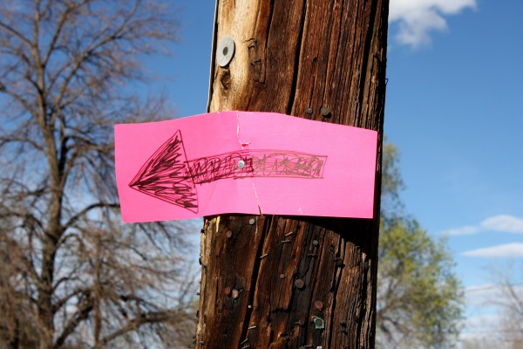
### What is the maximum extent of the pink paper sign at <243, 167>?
Measured along its longest side, the pink paper sign at <243, 167> is about 27.6 cm.

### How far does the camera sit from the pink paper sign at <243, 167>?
The camera sees the pink paper sign at <243, 167> at a depth of 104.3 cm.

